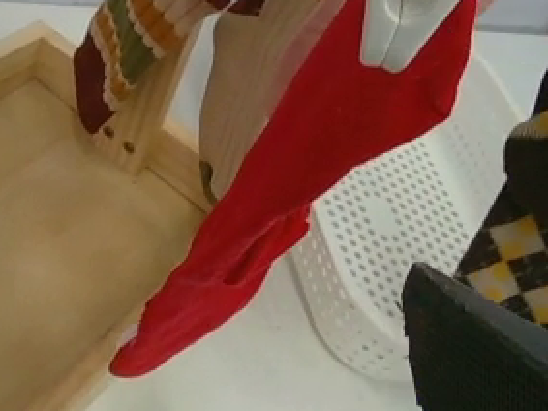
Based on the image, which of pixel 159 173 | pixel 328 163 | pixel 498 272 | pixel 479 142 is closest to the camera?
pixel 328 163

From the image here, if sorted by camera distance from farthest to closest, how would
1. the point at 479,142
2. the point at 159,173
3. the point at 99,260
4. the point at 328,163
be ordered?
the point at 479,142
the point at 159,173
the point at 99,260
the point at 328,163

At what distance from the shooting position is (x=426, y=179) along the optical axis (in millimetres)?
720

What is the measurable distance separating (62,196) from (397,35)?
41.0 cm

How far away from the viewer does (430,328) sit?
5.43 inches

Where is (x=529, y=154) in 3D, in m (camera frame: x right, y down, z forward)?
(0.132, -0.027, 0.413)

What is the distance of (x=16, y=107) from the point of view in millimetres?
581

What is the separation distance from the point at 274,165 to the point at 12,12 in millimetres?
528

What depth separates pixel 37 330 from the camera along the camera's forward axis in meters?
0.47

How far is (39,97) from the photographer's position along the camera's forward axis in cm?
59.8

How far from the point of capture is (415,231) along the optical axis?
2.193 feet

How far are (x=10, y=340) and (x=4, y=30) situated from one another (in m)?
0.31

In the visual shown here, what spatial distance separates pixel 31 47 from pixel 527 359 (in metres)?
0.54

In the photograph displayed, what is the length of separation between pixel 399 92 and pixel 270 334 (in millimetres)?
380

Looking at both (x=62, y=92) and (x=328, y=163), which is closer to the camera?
(x=328, y=163)

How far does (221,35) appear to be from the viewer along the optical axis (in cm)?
46.9

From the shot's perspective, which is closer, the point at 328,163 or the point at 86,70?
the point at 328,163

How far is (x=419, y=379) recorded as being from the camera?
0.474 feet

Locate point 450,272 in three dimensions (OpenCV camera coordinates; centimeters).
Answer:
(14.4, 5.5, 65.3)

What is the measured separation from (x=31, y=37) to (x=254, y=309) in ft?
0.89

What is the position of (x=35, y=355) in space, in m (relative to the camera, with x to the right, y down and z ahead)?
(-0.149, 0.094, 0.462)

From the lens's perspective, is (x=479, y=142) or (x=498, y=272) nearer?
(x=498, y=272)

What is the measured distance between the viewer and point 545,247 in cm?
43.6
